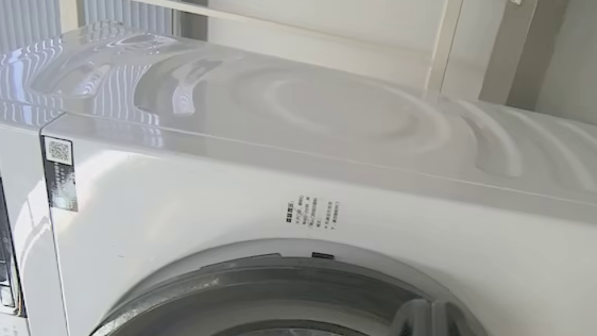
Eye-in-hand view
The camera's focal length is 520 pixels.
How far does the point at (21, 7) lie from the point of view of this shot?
~1.293 metres
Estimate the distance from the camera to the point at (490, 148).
~0.545 metres
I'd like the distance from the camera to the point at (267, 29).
~1.269 metres
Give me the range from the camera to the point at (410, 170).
~0.468 metres
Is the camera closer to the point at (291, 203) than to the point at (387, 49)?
yes
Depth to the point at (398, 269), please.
~0.454 metres
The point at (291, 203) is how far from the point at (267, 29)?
~0.874 metres
